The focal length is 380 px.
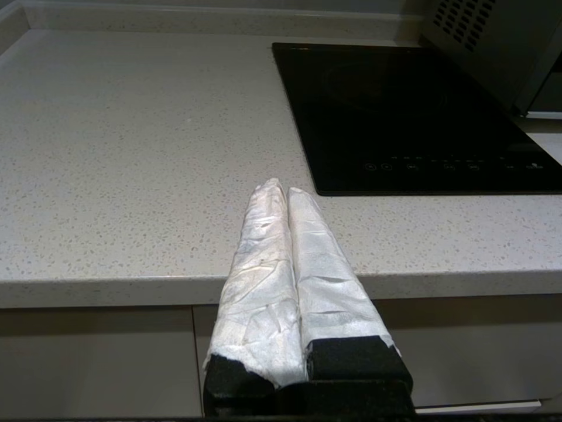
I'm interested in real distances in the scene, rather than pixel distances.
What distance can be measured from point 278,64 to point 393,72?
0.645 feet

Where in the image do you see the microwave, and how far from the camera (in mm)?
(510, 53), 566 mm

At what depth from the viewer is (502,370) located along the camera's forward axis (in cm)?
51.5

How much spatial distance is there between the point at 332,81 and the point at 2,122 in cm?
48.1

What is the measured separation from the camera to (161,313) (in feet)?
1.137

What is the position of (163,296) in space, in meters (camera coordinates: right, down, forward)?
(-0.104, 0.076, 0.329)

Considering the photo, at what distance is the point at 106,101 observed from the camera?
527 millimetres

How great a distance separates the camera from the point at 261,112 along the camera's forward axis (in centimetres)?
53.9

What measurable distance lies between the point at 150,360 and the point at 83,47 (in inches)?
22.57

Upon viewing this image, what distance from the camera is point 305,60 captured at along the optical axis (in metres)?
0.689

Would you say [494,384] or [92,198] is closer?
[92,198]

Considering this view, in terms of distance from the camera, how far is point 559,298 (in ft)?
1.349

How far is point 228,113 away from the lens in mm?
528

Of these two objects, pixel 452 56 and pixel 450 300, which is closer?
pixel 450 300

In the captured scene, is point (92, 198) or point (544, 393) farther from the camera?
point (544, 393)

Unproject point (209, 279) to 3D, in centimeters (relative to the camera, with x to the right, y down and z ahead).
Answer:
(-6.1, 5.9, 32.3)

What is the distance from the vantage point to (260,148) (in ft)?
1.549

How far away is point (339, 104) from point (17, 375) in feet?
1.745
